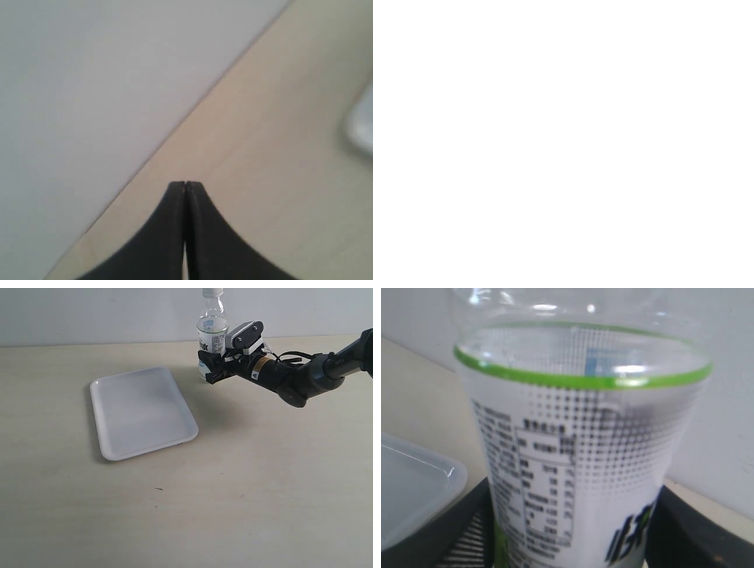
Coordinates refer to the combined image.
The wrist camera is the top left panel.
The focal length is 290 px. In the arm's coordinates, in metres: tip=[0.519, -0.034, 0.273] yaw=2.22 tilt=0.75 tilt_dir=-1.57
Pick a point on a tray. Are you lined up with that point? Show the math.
Tray: at (361, 125)
Spot straight below the gripper: (330, 165)
Gap right in the picture ≈ 0.035 m
Gap up in the picture ≈ 0.050 m
Picture right, in the arm's axes = (cos(yaw), sin(yaw)) = (cos(2.22), sin(2.22)) = (-0.605, 0.797)
Picture up, in the arm's axes = (-sin(yaw), cos(yaw)) = (-0.797, -0.605)
Move = gap right × picture right + gap up × picture up = 0.035 × (-0.605, 0.797) + 0.050 × (-0.797, -0.605) = (-0.061, -0.002) m
Target = tip + move = (0.519, -0.034) + (-0.061, -0.002) = (0.458, -0.036) m
Distance to move = √((-0.061)² + (-0.002)²) = 0.061 m
Lined up (within 0.02 m)? 0.061 ≥ 0.02, so no
